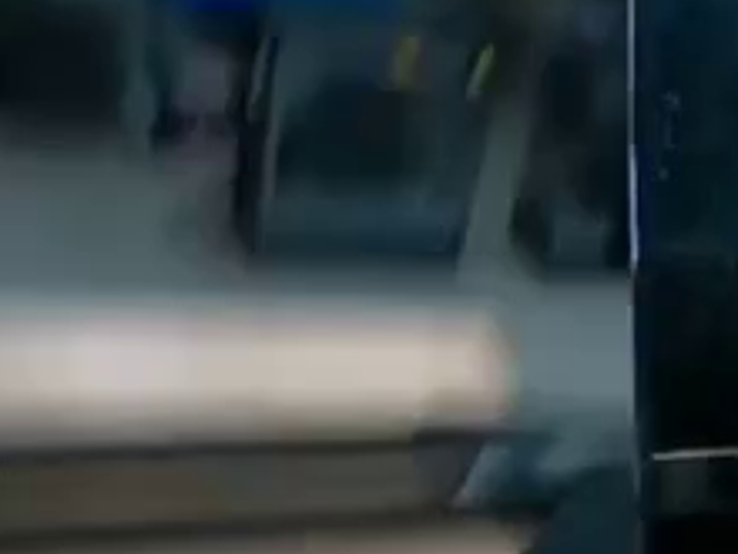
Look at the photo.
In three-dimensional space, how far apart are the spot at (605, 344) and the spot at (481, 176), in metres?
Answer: approximately 0.47 m
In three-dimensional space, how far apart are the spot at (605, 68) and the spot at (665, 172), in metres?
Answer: approximately 2.27 m
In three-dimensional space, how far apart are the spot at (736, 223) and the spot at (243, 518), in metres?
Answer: approximately 0.46 m
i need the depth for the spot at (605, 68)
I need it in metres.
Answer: approximately 2.26 m
